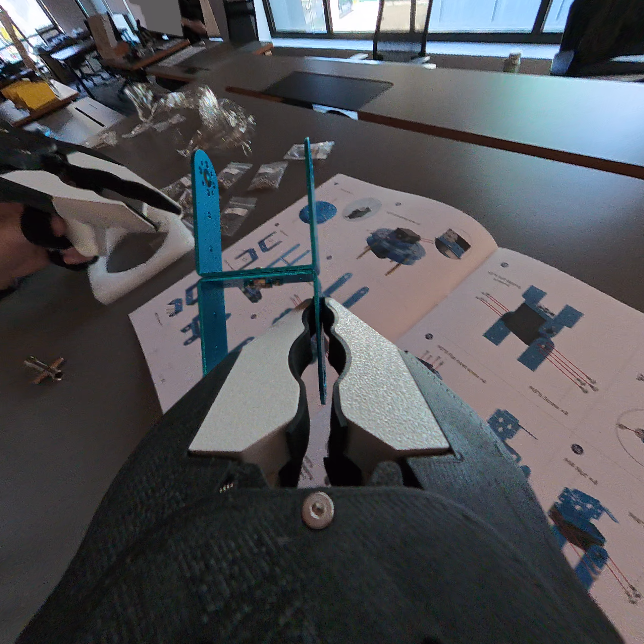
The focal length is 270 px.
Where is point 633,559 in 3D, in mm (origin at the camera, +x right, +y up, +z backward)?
(139, -106, -121)

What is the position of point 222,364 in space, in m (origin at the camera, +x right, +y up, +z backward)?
(-0.033, -0.014, -0.090)

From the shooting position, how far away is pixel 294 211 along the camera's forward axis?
0.310 metres

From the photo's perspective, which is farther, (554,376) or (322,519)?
(554,376)

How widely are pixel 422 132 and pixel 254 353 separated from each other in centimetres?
40.8

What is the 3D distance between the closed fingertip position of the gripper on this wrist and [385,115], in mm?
376

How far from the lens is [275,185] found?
345mm

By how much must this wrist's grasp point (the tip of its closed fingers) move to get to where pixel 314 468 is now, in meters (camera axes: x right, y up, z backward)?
(-0.003, -0.102, -0.011)

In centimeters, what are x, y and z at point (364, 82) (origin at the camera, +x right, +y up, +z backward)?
(7.3, 40.9, -46.1)

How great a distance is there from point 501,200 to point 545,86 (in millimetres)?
236

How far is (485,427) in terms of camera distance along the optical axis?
0.069 m

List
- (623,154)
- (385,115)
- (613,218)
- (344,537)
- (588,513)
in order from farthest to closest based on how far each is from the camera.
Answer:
(385,115)
(623,154)
(613,218)
(588,513)
(344,537)

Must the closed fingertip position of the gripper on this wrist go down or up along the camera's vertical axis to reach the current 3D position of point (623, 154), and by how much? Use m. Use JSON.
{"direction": "up", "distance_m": 0.144}

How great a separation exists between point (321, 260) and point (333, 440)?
152mm

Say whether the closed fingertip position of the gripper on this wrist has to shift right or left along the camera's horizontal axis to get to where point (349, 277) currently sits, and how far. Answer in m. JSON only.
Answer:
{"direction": "right", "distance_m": 0.025}

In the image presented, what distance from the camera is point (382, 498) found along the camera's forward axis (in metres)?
0.052

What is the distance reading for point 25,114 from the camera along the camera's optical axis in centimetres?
266.5

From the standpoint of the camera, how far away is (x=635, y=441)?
5.61 inches

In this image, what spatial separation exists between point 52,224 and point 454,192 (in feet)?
1.177

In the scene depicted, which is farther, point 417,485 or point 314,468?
point 314,468

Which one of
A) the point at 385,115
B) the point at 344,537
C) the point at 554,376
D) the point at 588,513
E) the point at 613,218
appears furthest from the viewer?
the point at 385,115

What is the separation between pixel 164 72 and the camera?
97.16 inches

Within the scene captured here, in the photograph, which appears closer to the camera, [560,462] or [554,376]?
[560,462]

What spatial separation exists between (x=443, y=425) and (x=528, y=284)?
0.187 meters

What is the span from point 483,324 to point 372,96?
42.8 cm

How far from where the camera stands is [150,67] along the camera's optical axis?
8.844 feet

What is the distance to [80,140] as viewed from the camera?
1.884 m
